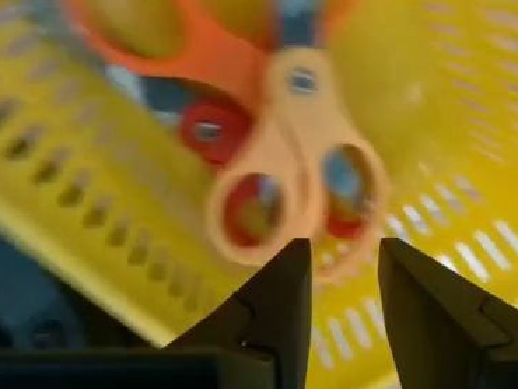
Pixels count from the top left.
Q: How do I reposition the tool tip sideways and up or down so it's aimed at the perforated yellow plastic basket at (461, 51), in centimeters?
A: right: 3.3cm, up: 4.6cm
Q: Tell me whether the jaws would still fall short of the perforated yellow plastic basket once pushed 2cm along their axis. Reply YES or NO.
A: YES
